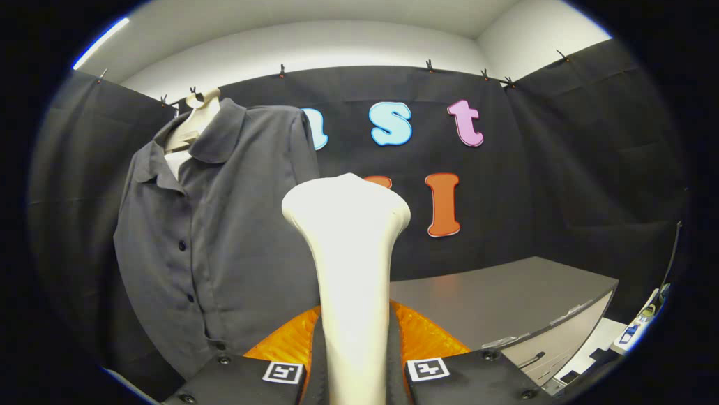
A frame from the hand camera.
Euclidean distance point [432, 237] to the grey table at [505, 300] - 27.5in
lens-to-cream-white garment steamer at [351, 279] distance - 4.5in
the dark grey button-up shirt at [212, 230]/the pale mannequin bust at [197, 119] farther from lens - the pale mannequin bust
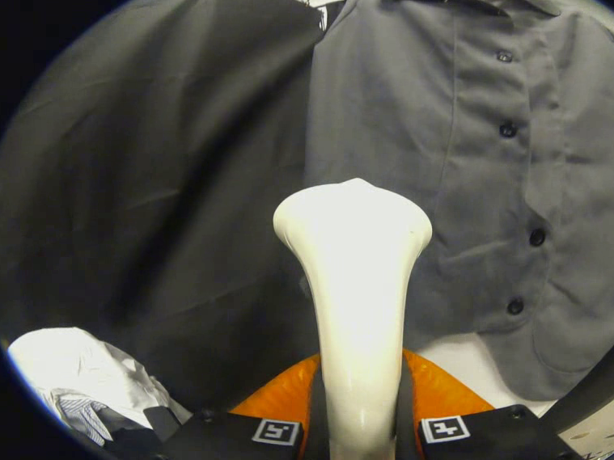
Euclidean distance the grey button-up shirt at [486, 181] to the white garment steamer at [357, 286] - 6.9in
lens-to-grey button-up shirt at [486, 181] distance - 7.7in
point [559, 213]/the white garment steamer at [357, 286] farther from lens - point [559, 213]
